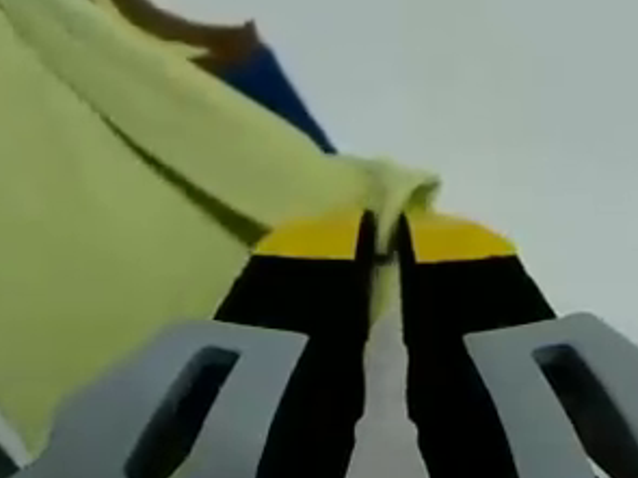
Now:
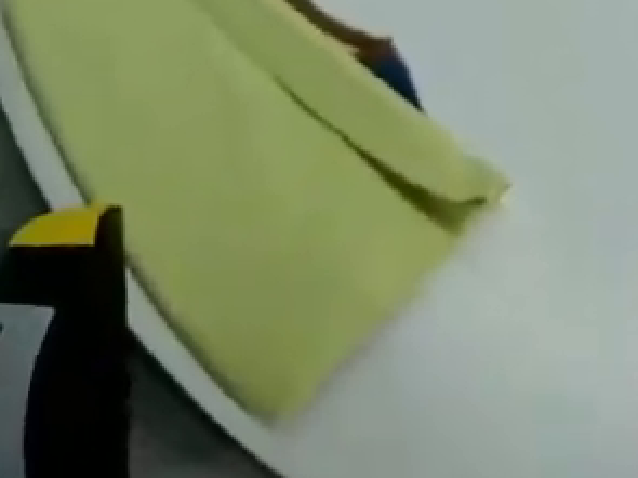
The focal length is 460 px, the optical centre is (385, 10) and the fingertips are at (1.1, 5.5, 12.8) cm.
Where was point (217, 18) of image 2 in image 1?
[43, 57]
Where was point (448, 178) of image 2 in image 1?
[305, 198]
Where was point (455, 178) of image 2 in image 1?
[317, 195]
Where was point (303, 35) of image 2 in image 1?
[129, 49]
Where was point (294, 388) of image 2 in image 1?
out of view
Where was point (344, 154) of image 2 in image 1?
[166, 190]
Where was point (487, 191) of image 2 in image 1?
[382, 200]
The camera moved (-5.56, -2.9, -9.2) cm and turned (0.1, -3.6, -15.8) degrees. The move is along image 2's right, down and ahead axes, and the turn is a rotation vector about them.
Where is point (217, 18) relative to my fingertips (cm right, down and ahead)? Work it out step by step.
Match in image 1: (43, 57)
Lens distortion: too large to triangulate
Depth ≈ 30.4 cm
Right of the camera ≈ -11.6 cm
Down from the camera ≈ 0.6 cm
Offset = (right, down, depth) − fingertips = (-11.6, 0.6, 30.4) − (1.1, 5.5, 12.8) = (-12.7, -4.9, 17.6) cm
Between the fingers? no
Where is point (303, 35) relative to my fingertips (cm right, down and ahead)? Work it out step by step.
Match in image 1: (129, 49)
Lens distortion: too large to triangulate
Depth ≈ 29.6 cm
Right of the camera = (x − centre x) × depth ÷ focal length = (303 − 385) × 29.6 ÷ 460 = -5.3 cm
Down from the camera = (y − centre y) × depth ÷ focal length = (35 − 10) × 29.6 ÷ 460 = 1.6 cm
Offset = (right, down, depth) − fingertips = (-5.3, 1.6, 29.6) − (1.1, 5.5, 12.8) = (-6.4, -3.9, 16.8) cm
Between the fingers? no
